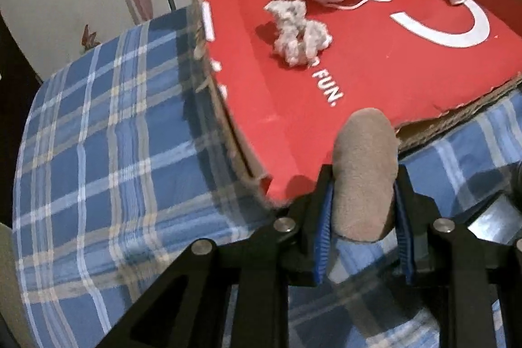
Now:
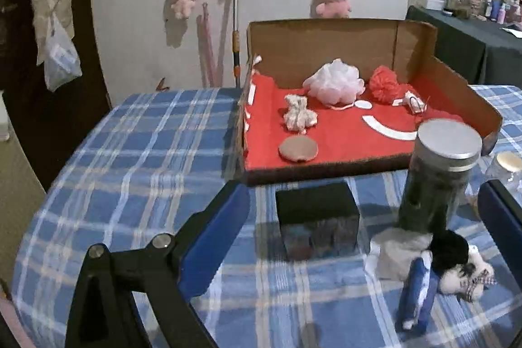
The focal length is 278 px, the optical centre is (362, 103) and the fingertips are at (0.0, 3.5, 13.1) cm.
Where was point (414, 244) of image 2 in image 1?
out of view
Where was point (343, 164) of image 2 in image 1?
[433, 125]
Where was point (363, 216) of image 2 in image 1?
[475, 197]
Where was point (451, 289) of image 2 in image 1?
out of view
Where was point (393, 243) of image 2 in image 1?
out of view
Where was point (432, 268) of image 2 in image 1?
out of view
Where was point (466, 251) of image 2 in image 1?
out of view
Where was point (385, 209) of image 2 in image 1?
[494, 174]
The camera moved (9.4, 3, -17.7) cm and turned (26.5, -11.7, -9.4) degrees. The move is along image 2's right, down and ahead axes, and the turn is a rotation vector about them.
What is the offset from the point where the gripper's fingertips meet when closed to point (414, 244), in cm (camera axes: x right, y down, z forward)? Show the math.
In image 1: out of view, so can't triangulate
Depth by eye ≈ 24.2 cm
Right of the camera ≈ 5.0 cm
Down from the camera ≈ 13.7 cm
Offset = (right, down, depth) − fingertips = (5.0, 13.7, 24.2) − (0.0, 3.5, 13.1) = (5.0, 10.2, 11.1) cm
Is that point where the fingertips would close? no
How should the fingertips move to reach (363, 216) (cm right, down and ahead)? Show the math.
In image 1: (475, 197)
Lens distortion: significant, but it mostly cancels in the depth
With the camera's turn undone = (475, 197) rotated by (-26.5, 11.7, 9.4) degrees = (572, 452)
Parallax in y = 452 − 216 = 236 px
Pixels from centre = 452 − 103 = 349 px
Depth = (focal length × move down − pixels from centre × move ahead) ÷ parallax = (278 × 3 − 349 × (-17.7)) ÷ 236 = (834 − (-6177.3)) ÷ 236 = 7011.3 ÷ 236 = 29.7 cm
Right of the camera ≈ 0.1 cm
Down from the camera ≈ 12.9 cm
Offset = (right, down, depth) − fingertips = (0.1, 12.9, 29.7) − (0.0, 3.5, 13.1) = (0.1, 9.4, 16.6) cm
Is that point where the fingertips would close? no
